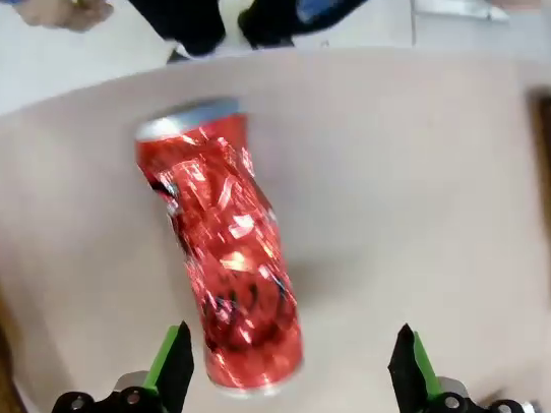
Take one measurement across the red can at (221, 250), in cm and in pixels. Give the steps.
Physical size ≈ 4.2 cm
Endpoints: (185, 261), (279, 233)
Size in pixels = sqrt((279 - 185)^2 + (261 - 233)^2) = 98 px
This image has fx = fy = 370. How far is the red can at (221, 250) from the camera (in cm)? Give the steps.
Depth = focal length * physical size / size in pixels = 370 * 4.2 / 98 = 15.9 cm
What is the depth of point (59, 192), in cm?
17.3
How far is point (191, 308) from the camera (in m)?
0.202
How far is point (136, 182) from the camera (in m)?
0.179
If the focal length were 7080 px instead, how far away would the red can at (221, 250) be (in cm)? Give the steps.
Depth = focal length * physical size / size in pixels = 7080 * 4.2 / 98 = 303.4 cm
